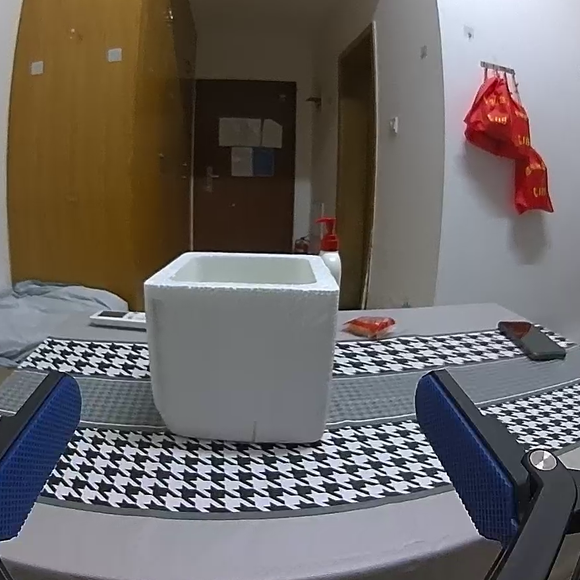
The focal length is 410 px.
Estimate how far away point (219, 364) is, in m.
0.364
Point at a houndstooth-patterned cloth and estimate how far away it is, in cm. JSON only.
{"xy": [110, 470], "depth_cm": 32.2}
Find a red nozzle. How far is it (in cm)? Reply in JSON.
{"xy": [329, 244], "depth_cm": 63.6}
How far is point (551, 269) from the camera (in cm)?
162.1
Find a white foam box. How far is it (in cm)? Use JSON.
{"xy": [242, 330], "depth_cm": 35.7}
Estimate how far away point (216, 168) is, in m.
4.103
